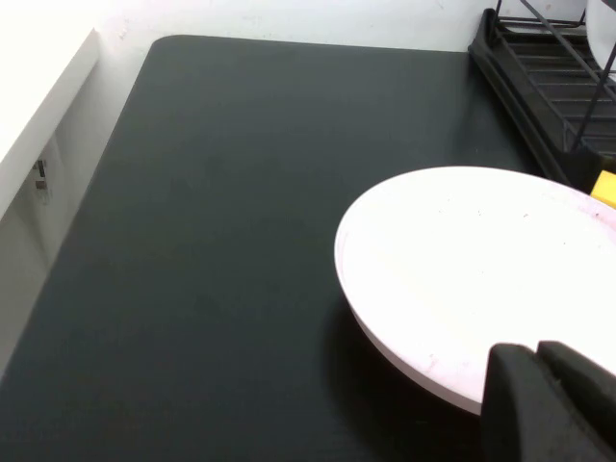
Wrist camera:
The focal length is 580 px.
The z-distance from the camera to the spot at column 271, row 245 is 37 cm.
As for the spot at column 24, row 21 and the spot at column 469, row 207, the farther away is the spot at column 24, row 21.
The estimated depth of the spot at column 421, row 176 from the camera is 36 cm.
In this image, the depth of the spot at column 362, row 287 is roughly 30 cm.
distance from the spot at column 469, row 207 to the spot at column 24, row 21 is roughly 53 cm
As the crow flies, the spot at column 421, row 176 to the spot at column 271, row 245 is 10 cm.
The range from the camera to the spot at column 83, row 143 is 69 cm.
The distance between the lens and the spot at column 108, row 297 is 33 cm.
